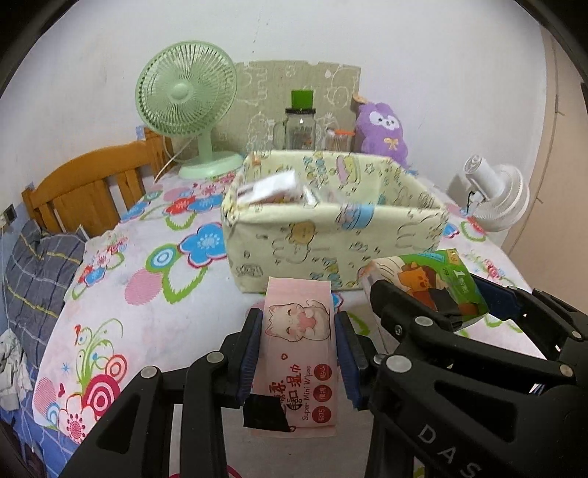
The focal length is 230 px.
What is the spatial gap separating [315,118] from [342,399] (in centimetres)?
66.1

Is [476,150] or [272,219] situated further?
[476,150]

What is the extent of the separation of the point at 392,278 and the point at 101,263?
1.228 feet

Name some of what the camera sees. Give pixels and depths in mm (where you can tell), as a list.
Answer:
- green lid (302,99): 422 mm
- purple plush toy (384,129): 490 mm
- green desk fan (187,103): 319 mm
- pale yellow fabric storage box (331,246): 182 mm
- wooden headboard (88,188)

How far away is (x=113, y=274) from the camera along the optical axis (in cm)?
23.7

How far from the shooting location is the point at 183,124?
35.4cm

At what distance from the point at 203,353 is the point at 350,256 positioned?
0.15m

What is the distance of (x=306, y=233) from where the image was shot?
0.559ft

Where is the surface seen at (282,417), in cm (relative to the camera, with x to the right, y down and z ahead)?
(-0.7, 7.3, 8.5)

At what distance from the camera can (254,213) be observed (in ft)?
0.51

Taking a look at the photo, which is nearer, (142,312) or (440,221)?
(440,221)

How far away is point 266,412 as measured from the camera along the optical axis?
0.09 metres

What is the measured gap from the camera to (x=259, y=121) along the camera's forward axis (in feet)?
1.83

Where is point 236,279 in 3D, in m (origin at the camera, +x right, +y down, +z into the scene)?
(-0.056, 0.021, 0.207)

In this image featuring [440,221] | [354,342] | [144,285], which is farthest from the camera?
[144,285]

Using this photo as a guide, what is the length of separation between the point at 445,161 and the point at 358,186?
65.5cm

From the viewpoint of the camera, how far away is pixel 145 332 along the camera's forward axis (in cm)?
18.0

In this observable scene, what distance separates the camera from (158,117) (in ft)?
1.07
